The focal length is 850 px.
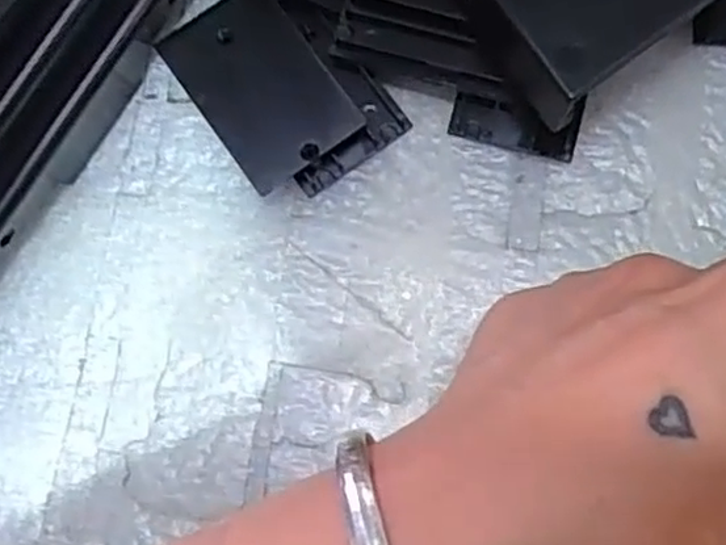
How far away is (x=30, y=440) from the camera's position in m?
0.233

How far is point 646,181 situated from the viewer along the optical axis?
9.20 inches

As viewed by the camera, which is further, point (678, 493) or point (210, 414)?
point (210, 414)

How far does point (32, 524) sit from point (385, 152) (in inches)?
5.42

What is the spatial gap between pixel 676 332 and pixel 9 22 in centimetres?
16.5

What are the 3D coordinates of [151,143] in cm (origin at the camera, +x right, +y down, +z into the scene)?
(-6.1, -3.7, 25.0)

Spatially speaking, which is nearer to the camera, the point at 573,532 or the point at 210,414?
the point at 573,532

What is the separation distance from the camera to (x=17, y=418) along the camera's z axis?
23.5 cm

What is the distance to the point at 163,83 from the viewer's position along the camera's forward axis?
0.834ft

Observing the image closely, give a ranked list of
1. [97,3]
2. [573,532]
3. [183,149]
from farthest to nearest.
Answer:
[183,149], [97,3], [573,532]

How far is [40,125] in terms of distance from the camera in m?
0.221

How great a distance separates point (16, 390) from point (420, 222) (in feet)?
0.393

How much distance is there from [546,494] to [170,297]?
134 mm

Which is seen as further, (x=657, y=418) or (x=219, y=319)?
(x=219, y=319)

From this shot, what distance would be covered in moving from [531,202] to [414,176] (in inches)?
1.33

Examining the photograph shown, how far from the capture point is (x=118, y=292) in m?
0.239

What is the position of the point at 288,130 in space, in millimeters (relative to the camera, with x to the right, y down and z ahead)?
(-21, -39, 237)

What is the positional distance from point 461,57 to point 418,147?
0.028 metres

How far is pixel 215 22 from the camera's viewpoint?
24.6 centimetres

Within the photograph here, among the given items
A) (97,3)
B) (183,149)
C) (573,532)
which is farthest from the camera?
(183,149)

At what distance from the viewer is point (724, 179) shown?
9.14 inches

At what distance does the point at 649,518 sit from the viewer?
136mm

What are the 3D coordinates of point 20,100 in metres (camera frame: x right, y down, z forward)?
(-0.083, -0.042, 0.213)
